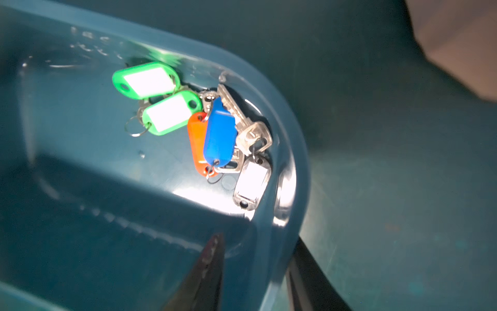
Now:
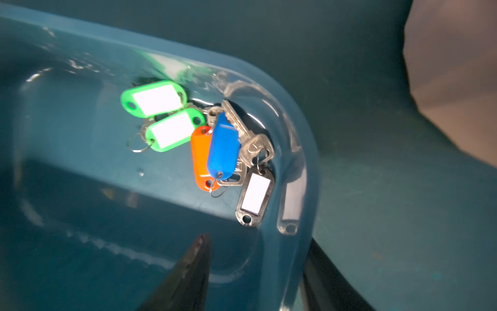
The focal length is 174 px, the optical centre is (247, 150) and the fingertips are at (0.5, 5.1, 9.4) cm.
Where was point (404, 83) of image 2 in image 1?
[407, 27]
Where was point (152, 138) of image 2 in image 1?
[148, 121]
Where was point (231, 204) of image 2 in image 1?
[229, 189]
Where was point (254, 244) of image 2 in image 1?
[249, 228]
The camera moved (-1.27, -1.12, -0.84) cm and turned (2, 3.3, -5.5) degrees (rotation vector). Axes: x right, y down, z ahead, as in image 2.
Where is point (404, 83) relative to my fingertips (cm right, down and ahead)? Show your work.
Same point in image 1: (407, 27)
Lens distortion: small, but non-square pixels can throw off triangulation
Depth by eye ≈ 11.5 cm
Right of the camera ≈ 10.4 cm
Down from the camera ≈ -4.1 cm
Offset = (right, down, depth) - fingertips = (10.4, -4.1, 11.5) - (0.5, 5.1, 9.4) = (9.9, -9.2, 2.1) cm
Between the fingers? no
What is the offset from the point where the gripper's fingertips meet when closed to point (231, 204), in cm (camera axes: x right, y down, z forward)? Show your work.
Same point in image 1: (229, 189)
Lens distortion: small
With the camera's turn undone = (229, 189) rotated by (-2, -3.3, 5.5) degrees = (215, 193)
Shift in x = 215 - 231 = -16 px
Pixels from centre = 215 - 247 = -32 px
Depth = (focal length · move right - pixels from centre · move ahead) / shift = (174 · (-1.27) - (-32) · (-0.84)) / (-16) = (-220.98 - 26.88) / (-16) = -247.86 / (-16) = 15.5 cm
Right of the camera ≈ -1.4 cm
Down from the camera ≈ 4.5 cm
Offset = (right, down, depth) - fingertips = (-1.4, 4.5, 15.5) - (0.5, 5.1, 9.4) = (-1.9, -0.6, 6.1) cm
Between the fingers? no
